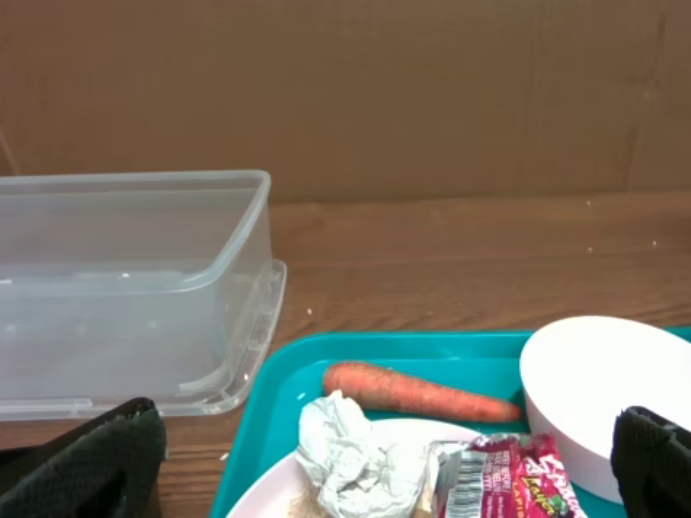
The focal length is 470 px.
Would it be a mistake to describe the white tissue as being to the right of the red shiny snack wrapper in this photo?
yes
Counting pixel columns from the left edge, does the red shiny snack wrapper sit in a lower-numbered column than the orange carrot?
no
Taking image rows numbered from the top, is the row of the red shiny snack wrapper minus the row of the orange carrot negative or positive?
positive
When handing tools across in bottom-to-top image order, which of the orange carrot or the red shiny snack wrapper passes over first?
the red shiny snack wrapper
